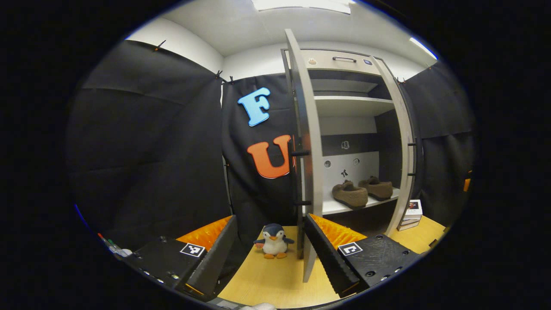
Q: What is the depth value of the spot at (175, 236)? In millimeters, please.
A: 502 millimeters or so.
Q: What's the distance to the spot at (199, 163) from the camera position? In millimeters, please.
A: It's about 806 millimeters away.
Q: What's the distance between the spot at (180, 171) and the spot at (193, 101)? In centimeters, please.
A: Around 51.2 centimeters, point to point.
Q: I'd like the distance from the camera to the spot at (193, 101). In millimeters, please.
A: The spot at (193, 101) sits about 729 millimeters away.
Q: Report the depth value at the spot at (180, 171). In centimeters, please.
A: 65.0 centimeters.
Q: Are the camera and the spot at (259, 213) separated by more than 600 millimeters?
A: yes
